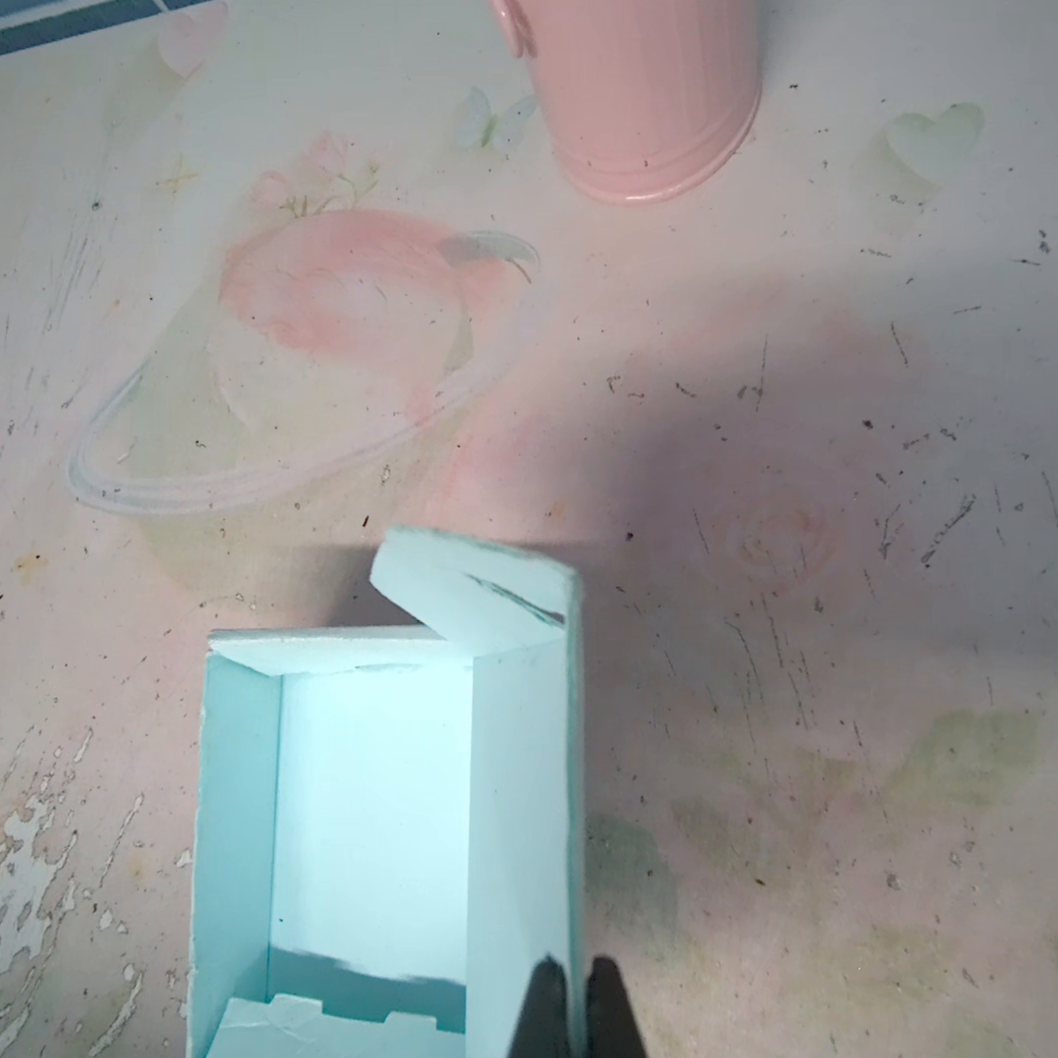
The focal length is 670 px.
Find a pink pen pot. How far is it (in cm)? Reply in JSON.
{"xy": [647, 78], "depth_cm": 24.2}
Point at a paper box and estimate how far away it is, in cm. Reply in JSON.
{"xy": [389, 817], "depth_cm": 26.0}
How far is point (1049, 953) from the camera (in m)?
0.20
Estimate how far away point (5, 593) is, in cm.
36.5
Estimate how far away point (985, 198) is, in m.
0.25
